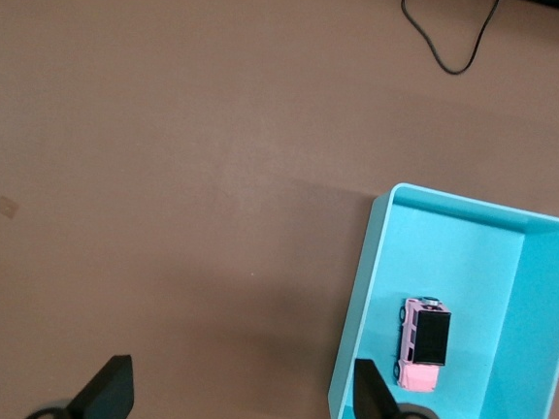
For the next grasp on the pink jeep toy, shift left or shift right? right
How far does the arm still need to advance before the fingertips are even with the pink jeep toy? 304 mm
